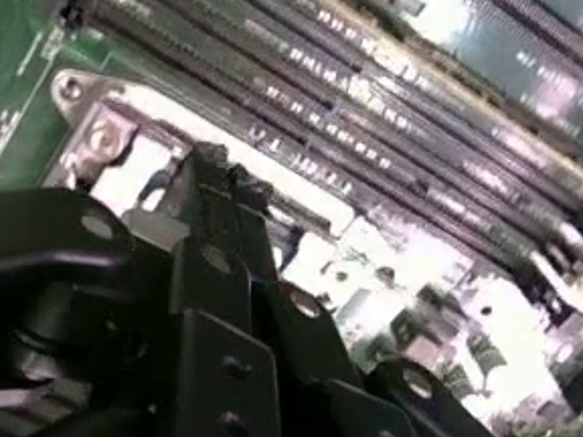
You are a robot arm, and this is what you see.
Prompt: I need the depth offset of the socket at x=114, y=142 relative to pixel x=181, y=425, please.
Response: It's 10.7cm farther away.

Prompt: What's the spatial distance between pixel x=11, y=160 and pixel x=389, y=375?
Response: I'd say 11.3cm.

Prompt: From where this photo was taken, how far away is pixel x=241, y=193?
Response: The camera is 15.4cm from pixel x=241, y=193.

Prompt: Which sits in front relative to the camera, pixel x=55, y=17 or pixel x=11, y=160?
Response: It's pixel x=55, y=17.

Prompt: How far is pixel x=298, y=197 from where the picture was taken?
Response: Approximately 20.2cm.

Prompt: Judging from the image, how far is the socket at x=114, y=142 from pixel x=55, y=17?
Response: My estimate is 3.5cm.

